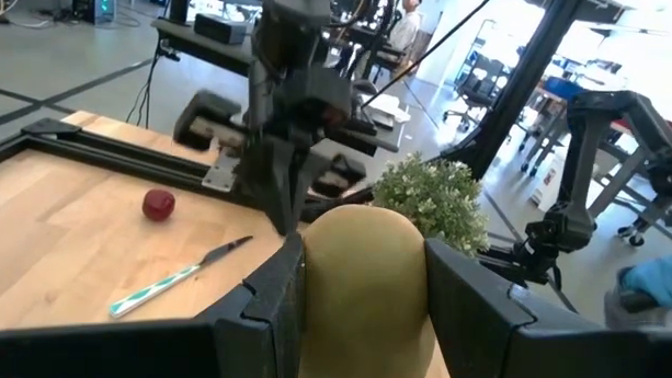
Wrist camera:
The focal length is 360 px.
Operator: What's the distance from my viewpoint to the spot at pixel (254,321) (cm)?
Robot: 6.1 centimetres
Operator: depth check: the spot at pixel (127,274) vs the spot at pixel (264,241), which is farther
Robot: the spot at pixel (264,241)
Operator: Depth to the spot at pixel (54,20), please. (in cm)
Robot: 353.6 centimetres
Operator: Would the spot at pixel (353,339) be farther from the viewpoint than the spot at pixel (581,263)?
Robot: no
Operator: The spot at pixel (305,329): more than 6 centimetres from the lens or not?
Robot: yes
